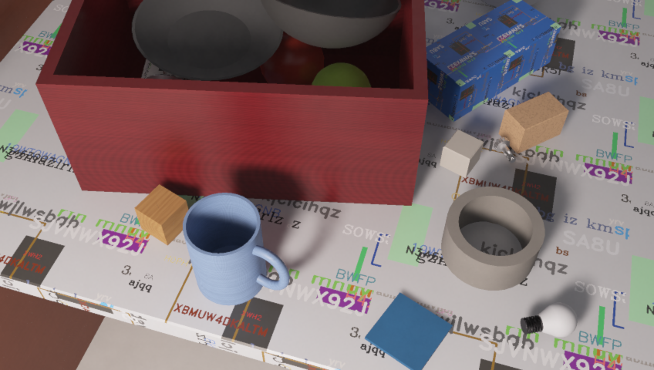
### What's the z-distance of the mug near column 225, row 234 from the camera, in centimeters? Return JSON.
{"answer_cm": 76.9}

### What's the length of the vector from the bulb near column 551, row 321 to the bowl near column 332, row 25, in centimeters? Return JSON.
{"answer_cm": 36.3}

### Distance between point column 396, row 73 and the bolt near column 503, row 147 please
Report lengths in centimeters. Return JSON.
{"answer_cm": 18.2}

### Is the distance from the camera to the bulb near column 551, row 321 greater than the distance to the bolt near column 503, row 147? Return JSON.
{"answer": false}

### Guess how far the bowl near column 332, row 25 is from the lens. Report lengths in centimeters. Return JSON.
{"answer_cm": 73.3}

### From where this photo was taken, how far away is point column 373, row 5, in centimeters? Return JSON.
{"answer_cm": 84.1}

